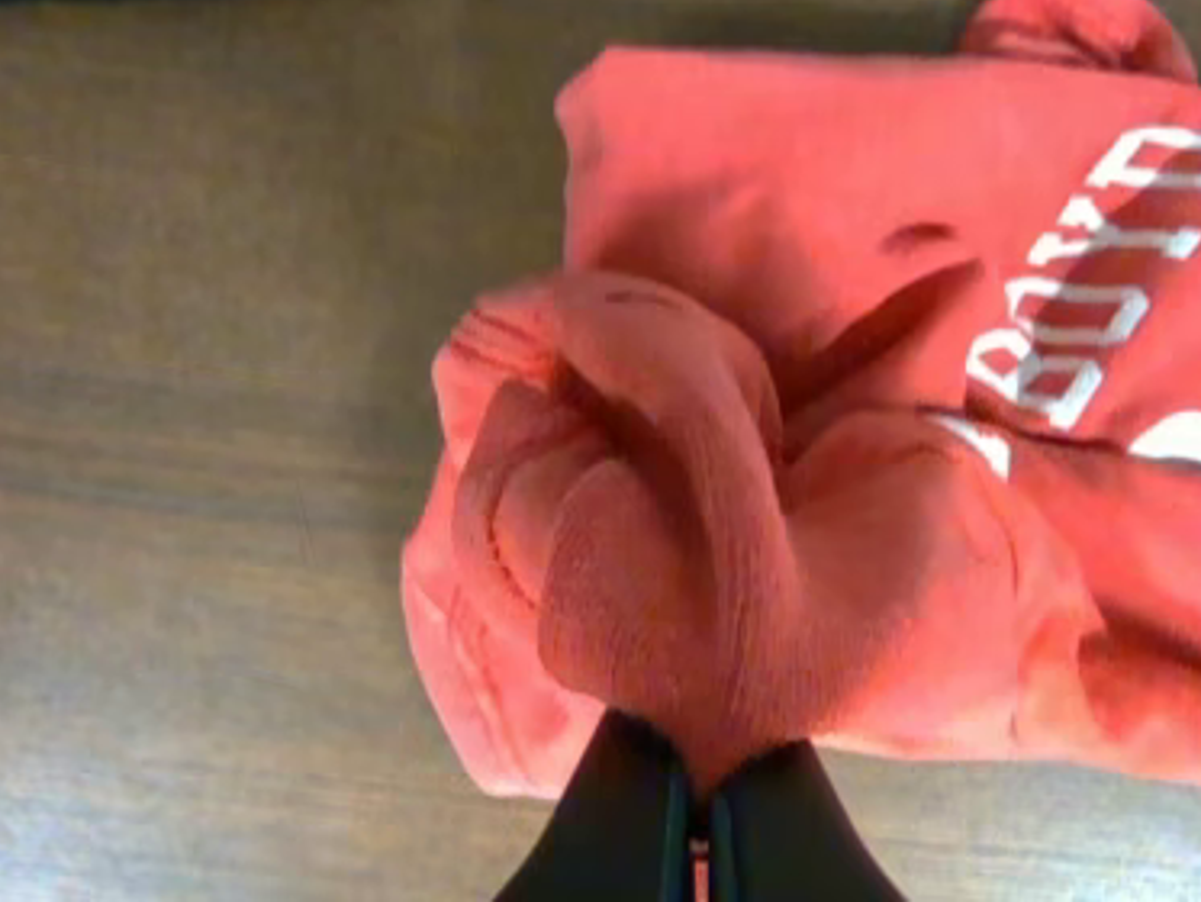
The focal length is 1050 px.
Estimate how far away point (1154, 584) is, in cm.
27.7
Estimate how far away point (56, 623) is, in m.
0.28
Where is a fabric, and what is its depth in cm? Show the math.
Location: (1012, 439)
Endpoints: (1066, 759), (1144, 3)
Apparent span = √((1144 − 1066)² + (759 − 3)²) = 760 px
Real span ≈ 20.8 cm
Depth = focal length × real span / apparent span = 1050 × 20.8 / 760 = 28.7 cm
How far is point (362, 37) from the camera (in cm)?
29.5
